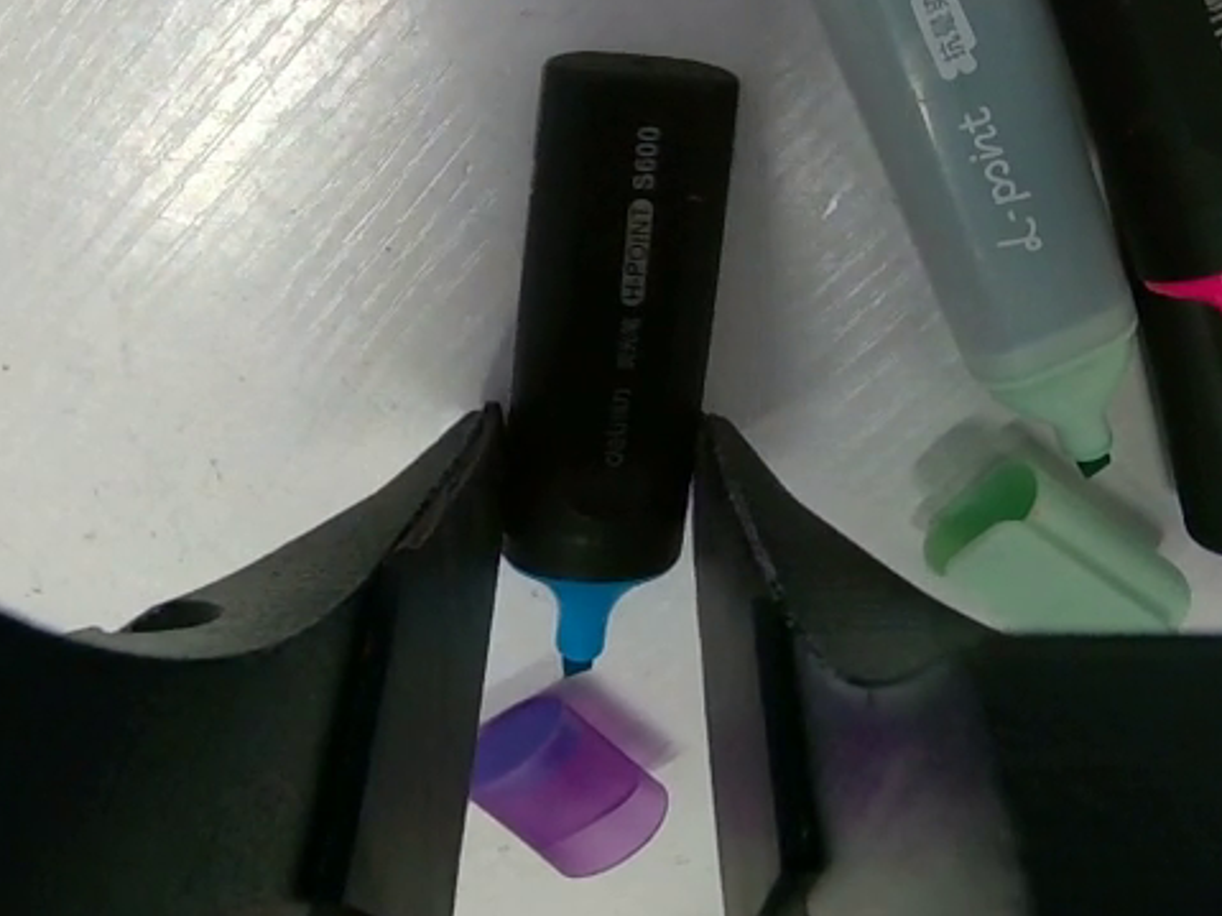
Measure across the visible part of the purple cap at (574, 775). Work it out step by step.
Real span ~ 2.3 cm
Opposite edges: (522, 836), (605, 739)
Span in the image = sqrt((605 - 522)**2 + (836 - 739)**2) = 128 px
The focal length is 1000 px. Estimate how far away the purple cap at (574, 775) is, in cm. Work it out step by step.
Depth = focal length * real span / span in the image = 1000 * 2.3 / 128 = 18.0 cm
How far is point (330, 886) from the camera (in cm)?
7.3
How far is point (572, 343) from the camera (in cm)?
12.8
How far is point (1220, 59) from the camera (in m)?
0.105
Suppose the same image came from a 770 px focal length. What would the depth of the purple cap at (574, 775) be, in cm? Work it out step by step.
Depth = focal length * real span / span in the image = 770 * 2.3 / 128 = 13.8 cm
